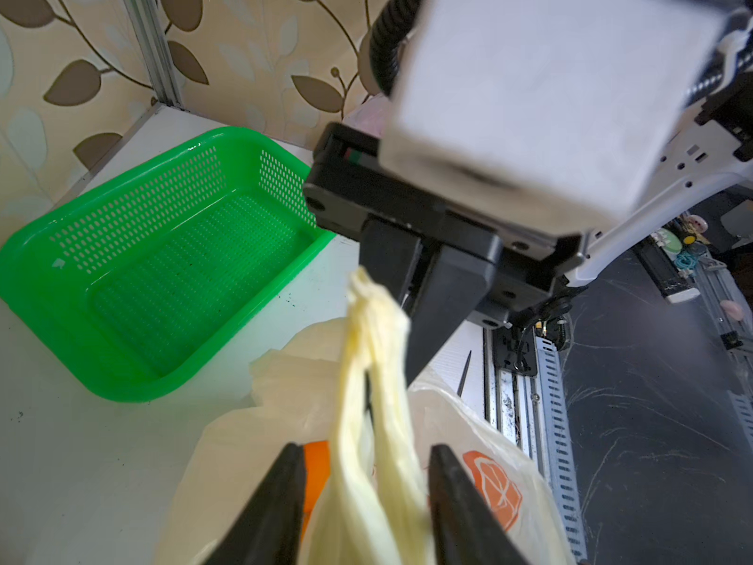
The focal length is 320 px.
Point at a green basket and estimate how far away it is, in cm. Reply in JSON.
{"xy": [31, 313], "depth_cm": 33.1}
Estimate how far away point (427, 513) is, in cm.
8.0
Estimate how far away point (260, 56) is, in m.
0.610
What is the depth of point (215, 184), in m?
0.535
